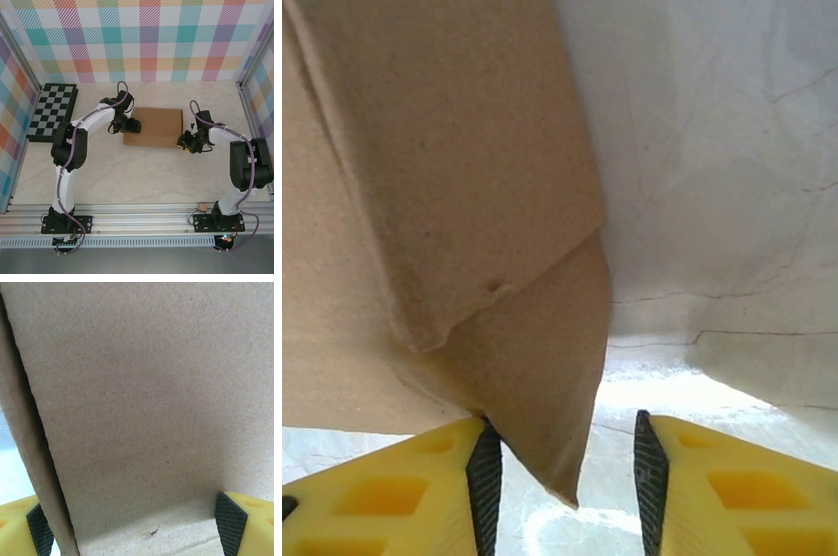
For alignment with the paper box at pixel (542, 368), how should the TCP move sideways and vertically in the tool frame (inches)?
left: 0.2, up: 0.7
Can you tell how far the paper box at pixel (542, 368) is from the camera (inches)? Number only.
3.4
